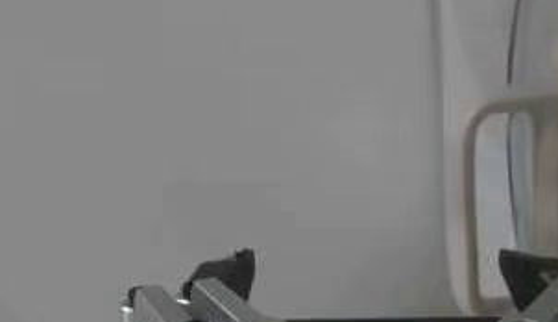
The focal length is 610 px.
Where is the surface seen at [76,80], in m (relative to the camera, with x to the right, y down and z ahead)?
(-0.194, -0.079, 0.609)

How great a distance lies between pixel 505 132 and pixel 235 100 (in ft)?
0.987

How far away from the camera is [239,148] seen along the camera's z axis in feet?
2.034

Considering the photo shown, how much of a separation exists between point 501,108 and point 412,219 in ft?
0.887

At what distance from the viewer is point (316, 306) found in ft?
2.189

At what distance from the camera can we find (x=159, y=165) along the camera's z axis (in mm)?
630

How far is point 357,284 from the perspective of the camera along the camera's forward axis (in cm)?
65.7

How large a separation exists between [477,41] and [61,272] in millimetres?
486

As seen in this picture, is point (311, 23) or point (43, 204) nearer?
point (311, 23)

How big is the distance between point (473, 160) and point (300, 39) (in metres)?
0.211

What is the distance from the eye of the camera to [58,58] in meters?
0.603

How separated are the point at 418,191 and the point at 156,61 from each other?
0.960 ft

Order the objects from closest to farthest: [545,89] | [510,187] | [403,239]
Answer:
[545,89]
[510,187]
[403,239]

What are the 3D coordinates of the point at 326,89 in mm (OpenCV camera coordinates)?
(48, -71, 596)

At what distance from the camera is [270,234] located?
64.6 centimetres

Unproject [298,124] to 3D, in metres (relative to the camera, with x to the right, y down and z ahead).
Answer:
(0.021, -0.037, 0.609)

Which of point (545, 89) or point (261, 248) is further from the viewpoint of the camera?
point (261, 248)

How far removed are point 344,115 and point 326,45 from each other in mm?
72

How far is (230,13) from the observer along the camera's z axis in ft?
1.906

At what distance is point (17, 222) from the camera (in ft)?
2.150

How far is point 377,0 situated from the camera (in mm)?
567

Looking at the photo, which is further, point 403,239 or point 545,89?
point 403,239

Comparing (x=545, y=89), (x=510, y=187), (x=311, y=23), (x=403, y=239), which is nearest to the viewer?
(x=545, y=89)
